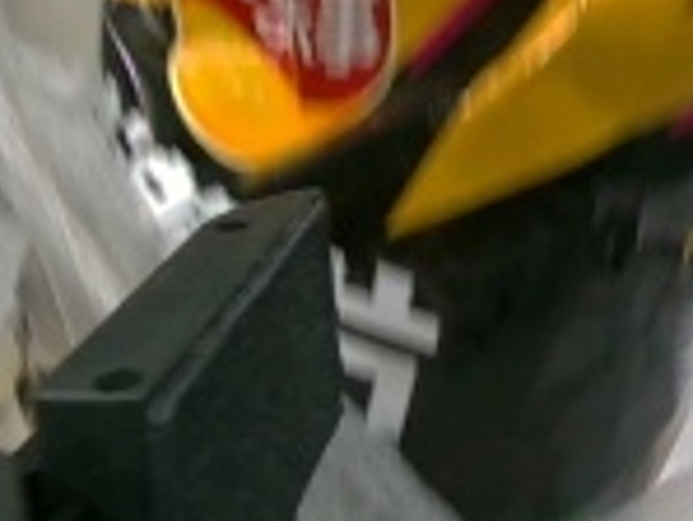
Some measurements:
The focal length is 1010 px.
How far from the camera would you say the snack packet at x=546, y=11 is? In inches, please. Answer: 5.1 inches
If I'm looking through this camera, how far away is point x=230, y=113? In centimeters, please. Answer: 14.9 centimeters
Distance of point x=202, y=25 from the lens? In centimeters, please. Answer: 15.5 centimeters
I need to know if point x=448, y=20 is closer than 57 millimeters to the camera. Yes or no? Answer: no
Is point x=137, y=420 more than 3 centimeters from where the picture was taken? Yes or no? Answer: yes
